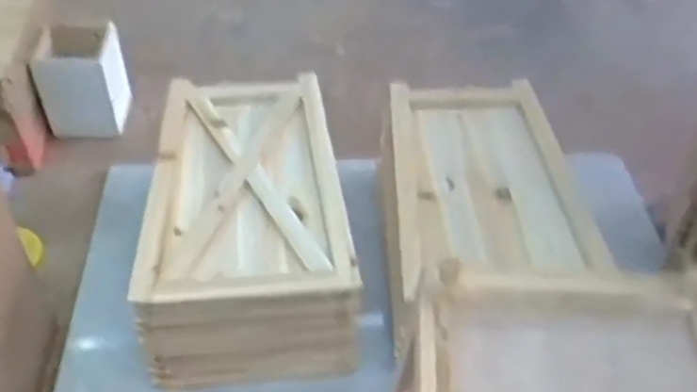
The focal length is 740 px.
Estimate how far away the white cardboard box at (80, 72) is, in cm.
117.1
